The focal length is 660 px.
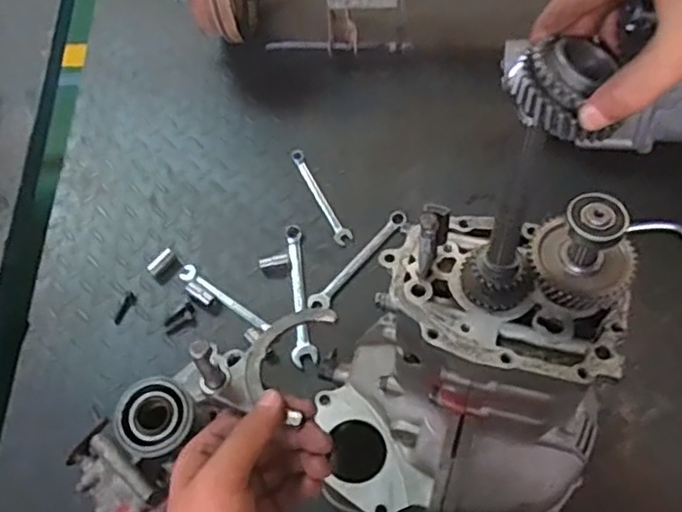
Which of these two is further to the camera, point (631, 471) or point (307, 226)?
point (307, 226)

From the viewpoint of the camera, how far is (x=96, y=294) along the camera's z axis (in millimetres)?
853

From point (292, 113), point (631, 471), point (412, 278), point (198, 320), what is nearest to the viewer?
point (412, 278)

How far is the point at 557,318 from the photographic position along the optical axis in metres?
0.487

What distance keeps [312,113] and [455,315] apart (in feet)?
1.756

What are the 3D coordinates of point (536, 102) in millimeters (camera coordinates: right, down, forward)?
(101, -79, 338)

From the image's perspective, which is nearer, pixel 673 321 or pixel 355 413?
pixel 355 413

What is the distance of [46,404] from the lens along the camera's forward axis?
78.8cm

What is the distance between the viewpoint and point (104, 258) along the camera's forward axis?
881 mm

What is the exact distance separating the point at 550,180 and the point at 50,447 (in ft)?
2.338

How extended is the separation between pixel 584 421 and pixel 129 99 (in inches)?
30.40

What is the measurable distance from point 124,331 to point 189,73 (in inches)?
16.32

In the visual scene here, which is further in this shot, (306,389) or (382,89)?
(382,89)

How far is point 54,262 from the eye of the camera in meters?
0.874

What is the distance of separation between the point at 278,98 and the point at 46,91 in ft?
1.185

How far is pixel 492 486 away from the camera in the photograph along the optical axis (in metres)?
0.591

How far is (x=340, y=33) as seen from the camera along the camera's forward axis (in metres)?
0.985

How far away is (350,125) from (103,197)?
0.363 m

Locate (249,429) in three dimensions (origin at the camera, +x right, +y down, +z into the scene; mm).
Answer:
(-49, 92, 350)

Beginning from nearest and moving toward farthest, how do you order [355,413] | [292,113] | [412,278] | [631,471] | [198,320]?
[412,278], [355,413], [631,471], [198,320], [292,113]

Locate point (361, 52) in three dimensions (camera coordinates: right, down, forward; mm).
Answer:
(30, -304, 978)

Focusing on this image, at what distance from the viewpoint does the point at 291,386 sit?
0.786 metres

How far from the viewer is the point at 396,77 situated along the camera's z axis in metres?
0.970
